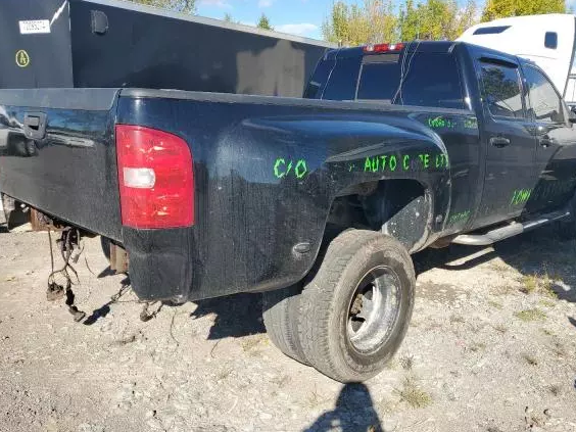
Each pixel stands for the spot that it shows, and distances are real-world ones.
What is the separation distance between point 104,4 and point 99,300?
421cm

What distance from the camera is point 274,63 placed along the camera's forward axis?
31.0 ft

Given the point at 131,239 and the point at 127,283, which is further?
the point at 127,283

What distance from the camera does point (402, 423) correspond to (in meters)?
2.71

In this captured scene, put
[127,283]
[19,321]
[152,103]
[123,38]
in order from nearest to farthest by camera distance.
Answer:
[152,103] < [19,321] < [127,283] < [123,38]

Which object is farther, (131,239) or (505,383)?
(505,383)

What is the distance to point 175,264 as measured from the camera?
212cm

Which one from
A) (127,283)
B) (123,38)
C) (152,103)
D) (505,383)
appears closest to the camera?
(152,103)

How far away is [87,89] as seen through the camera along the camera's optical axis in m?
2.37

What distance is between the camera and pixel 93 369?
3203 millimetres

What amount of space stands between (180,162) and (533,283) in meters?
3.73

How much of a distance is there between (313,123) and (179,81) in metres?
5.85

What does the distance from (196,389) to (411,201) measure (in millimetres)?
1756

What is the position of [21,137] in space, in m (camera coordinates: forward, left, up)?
(2.97, 1.50, 0.44)

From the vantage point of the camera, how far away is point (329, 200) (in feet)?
8.35

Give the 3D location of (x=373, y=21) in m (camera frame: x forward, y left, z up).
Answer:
(25.77, -4.23, 9.62)

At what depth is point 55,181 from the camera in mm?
2703

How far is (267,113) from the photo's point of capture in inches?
92.6

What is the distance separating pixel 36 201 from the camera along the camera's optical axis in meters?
3.00

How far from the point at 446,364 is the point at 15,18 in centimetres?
629

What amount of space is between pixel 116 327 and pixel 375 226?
197cm

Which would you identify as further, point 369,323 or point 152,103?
point 369,323

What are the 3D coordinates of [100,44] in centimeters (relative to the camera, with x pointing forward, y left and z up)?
(674, 239, 219)
